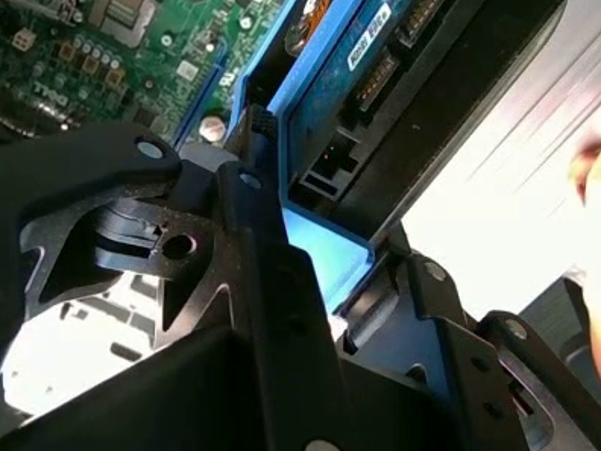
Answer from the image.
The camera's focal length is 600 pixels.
depth from camera for the disk at [428, 25]
Give it in m. No need to be exact.
approximately 0.12m
how far away is the surface at [167, 195] from the camera in this shot
Give it in m. No need to be exact.
approximately 0.11m
is the surface at [67, 8] further away than 0.7m from cam
True or false?
false
From this vantage point, how far off is the surface at [339, 192] (m)? No need to be exact.
approximately 0.14m
